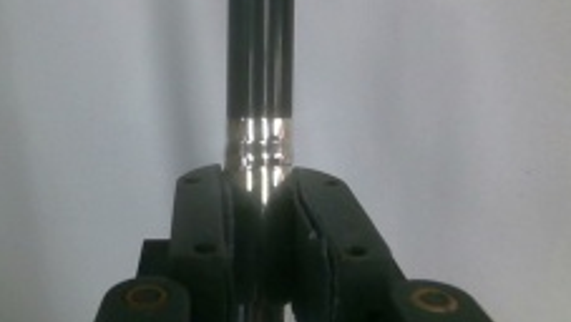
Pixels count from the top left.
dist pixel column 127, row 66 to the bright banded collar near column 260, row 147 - 114 millimetres
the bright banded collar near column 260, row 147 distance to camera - 85 millimetres
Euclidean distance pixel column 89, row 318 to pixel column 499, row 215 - 136 millimetres
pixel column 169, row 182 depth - 177 millimetres
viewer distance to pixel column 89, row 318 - 168 millimetres
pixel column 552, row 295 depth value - 183 millimetres
